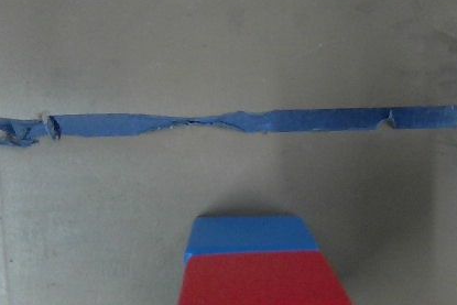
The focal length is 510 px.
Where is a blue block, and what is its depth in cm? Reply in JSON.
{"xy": [214, 233], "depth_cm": 20.7}
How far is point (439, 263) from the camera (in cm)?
24.1
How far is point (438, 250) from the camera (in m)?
0.240
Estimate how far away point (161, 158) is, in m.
0.228
